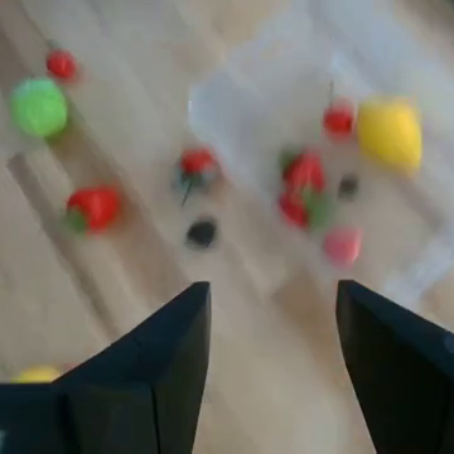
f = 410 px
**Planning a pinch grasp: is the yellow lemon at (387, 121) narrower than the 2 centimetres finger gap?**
no

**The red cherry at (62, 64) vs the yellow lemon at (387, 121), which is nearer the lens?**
the yellow lemon

